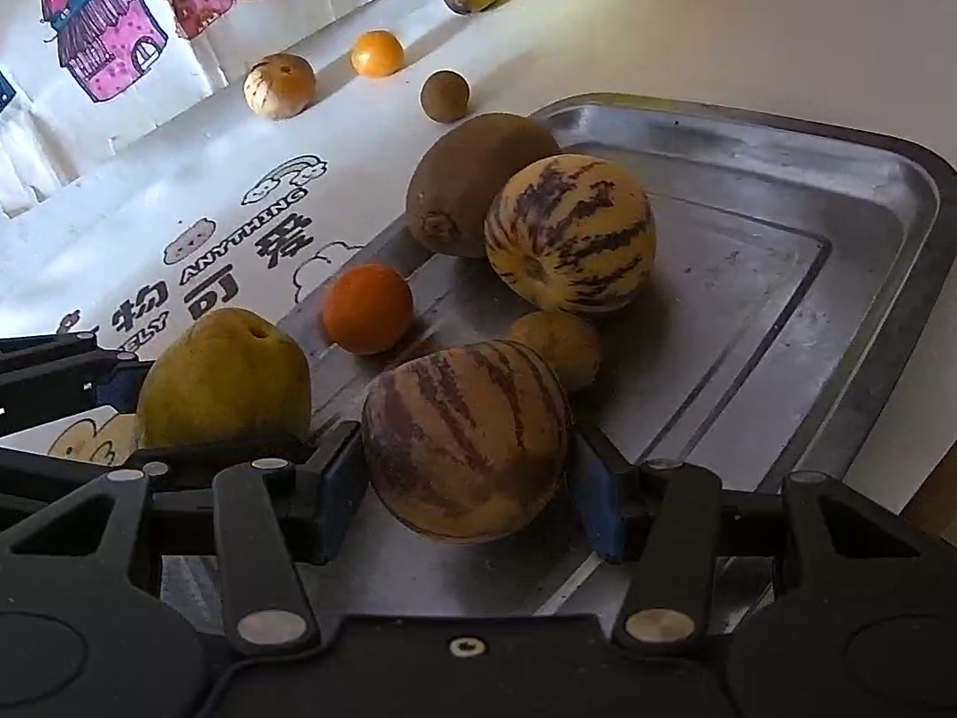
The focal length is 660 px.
In pixel coordinates where y counts downward from the top row, which of the kiwi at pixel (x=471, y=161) or the dark-striped melon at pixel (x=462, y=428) has the smaller y value?
1) the dark-striped melon 2) the kiwi
Answer:
2
Leaving out the nearer of the kiwi and the dark-striped melon to the camera, is the dark-striped melon the one left?
1) no 2) yes
Answer:
1
